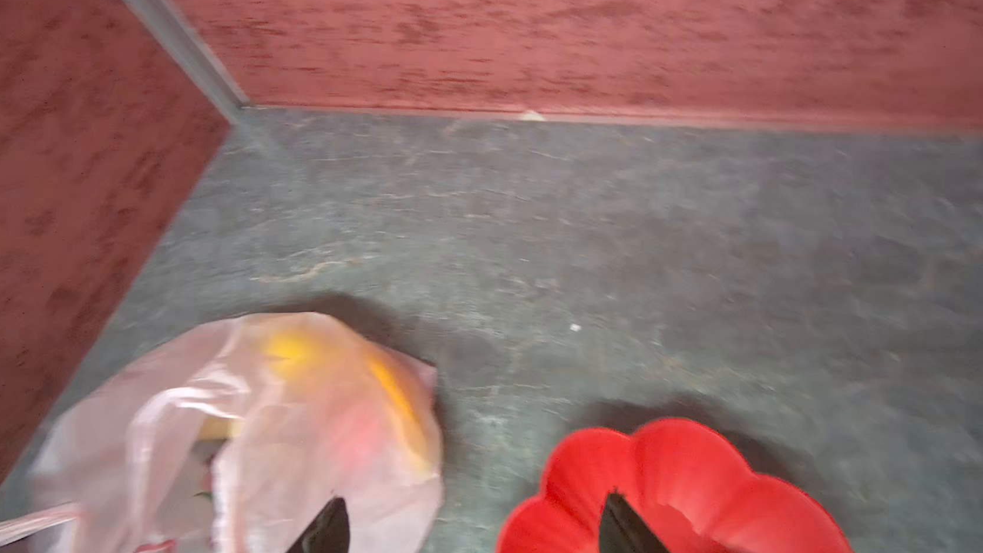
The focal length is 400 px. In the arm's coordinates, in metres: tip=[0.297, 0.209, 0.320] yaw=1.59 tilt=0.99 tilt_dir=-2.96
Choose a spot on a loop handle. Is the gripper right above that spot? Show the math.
Loop handle: pixel (2, 528)
Going straight down, the gripper lands at: (544, 527)
Offset right in the picture: about -0.316 m
Offset up in the picture: about 0.001 m
Picture right, in the arm's axes = (cos(yaw), sin(yaw)) = (cos(1.59), sin(1.59)) = (-0.019, 1.000)
Picture up, in the arm's axes = (-sin(yaw), cos(yaw)) = (-1.000, -0.019)
Move = offset right * picture right + offset up * picture up = -0.316 * (-0.019, 1.000) + 0.001 * (-1.000, -0.019) = (0.005, -0.316) m
New position = tip + move = (0.297, 0.209) + (0.005, -0.316) = (0.302, -0.107) m
Distance to move = sqrt(0.005^2 + (-0.316)^2) = 0.316 m
Lined up (within 0.02 m)? 0.316 >= 0.02, so no
